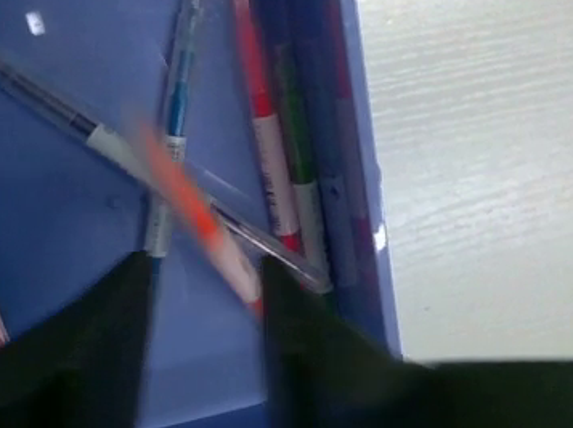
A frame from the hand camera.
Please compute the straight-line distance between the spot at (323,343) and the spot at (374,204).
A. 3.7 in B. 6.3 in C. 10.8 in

A

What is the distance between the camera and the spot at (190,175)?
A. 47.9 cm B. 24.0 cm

B

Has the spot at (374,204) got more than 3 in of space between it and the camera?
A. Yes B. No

A

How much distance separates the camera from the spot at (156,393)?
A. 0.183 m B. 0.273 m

B

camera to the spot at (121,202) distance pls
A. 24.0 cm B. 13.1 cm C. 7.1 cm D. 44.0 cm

A

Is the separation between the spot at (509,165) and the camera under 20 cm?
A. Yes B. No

B

